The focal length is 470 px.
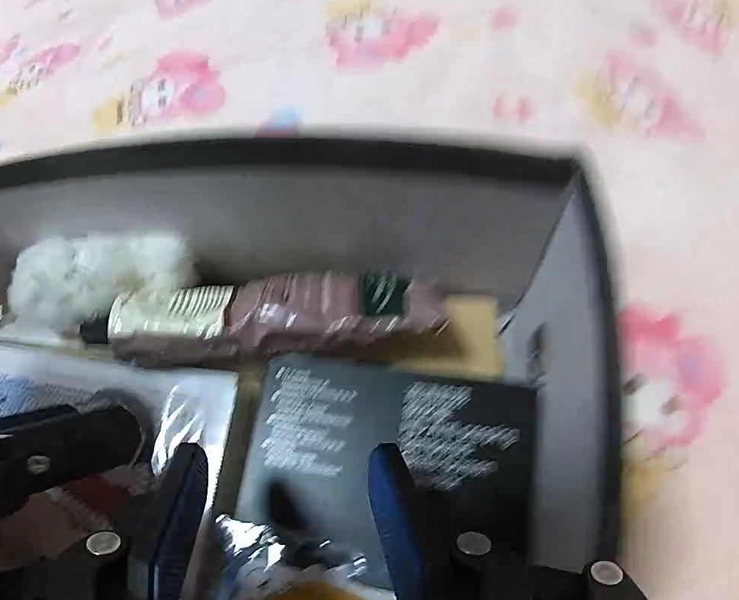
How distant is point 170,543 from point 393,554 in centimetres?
4.5

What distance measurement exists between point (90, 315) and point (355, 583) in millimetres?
146

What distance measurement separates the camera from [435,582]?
69 millimetres

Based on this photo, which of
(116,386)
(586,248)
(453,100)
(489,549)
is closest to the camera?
(489,549)

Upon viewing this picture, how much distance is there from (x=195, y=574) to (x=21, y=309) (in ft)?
0.464

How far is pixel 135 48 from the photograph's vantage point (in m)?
0.319

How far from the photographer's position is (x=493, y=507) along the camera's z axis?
14.1cm

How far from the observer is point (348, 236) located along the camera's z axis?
6.87 inches

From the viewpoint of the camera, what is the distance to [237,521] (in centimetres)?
14.2

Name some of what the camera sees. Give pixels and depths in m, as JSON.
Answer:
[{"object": "crinkly packet", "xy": [294, 580], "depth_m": 0.131}]

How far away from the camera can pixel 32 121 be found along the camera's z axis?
0.970 feet

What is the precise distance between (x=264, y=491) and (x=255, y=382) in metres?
0.042

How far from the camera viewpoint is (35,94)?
1.027ft

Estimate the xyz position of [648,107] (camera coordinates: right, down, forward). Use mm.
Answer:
(189, -127, 249)

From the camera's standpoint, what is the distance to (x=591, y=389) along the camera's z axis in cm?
11.3

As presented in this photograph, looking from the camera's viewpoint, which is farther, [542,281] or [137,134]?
[137,134]

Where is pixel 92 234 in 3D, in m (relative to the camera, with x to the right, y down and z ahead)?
(-0.119, -0.031, 0.176)

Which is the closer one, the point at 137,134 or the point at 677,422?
the point at 677,422
